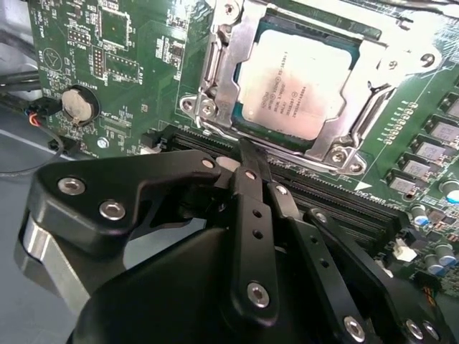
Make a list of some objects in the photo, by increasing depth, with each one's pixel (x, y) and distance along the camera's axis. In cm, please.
1. metal CPU socket bracket: [384, 61], 11.3 cm
2. silver cylindrical capacitor: [450, 188], 13.4 cm
3. silver cylindrical capacitor: [418, 213], 14.6 cm
4. green motherboard: [138, 58], 14.8 cm
5. silver cylindrical capacitor: [445, 255], 15.3 cm
6. silver cylindrical capacitor: [432, 265], 15.9 cm
7. black memory slot: [372, 224], 16.0 cm
8. black cable: [27, 171], 17.1 cm
9. black cable: [29, 51], 18.0 cm
10. black cable: [34, 75], 18.6 cm
11. black cable: [34, 85], 18.9 cm

